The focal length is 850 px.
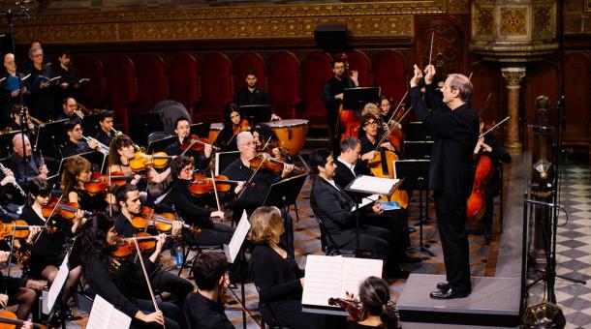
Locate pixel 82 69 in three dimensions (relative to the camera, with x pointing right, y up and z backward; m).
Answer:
(-3.60, 1.62, -14.41)

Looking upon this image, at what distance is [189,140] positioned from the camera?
31.7ft

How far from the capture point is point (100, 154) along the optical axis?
951cm

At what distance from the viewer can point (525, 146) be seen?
11.6 metres

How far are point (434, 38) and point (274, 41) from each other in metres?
2.47

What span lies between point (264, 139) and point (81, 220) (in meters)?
3.18

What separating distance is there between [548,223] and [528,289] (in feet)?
1.94

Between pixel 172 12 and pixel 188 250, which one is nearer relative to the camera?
pixel 188 250

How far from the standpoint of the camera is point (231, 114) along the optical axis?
10.3 meters

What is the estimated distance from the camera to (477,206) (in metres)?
8.31

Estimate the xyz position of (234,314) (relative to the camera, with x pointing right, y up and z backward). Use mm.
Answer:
(-506, -1250, -7102)

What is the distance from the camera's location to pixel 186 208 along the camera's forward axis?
7.63 meters

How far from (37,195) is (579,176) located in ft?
22.8

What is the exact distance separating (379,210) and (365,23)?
5793 millimetres

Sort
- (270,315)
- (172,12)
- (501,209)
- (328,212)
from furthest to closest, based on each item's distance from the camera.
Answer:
(172,12) → (501,209) → (328,212) → (270,315)

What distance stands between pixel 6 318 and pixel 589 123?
882 cm

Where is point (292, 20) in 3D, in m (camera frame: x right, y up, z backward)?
(-0.05, 2.18, -12.88)

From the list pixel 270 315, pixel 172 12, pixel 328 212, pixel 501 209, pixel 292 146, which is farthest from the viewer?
pixel 172 12

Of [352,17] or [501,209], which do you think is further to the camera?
[352,17]

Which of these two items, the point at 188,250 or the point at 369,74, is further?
the point at 369,74

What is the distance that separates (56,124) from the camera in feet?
33.4

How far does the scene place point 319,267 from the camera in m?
5.62

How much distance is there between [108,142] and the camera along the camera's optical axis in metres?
10.2
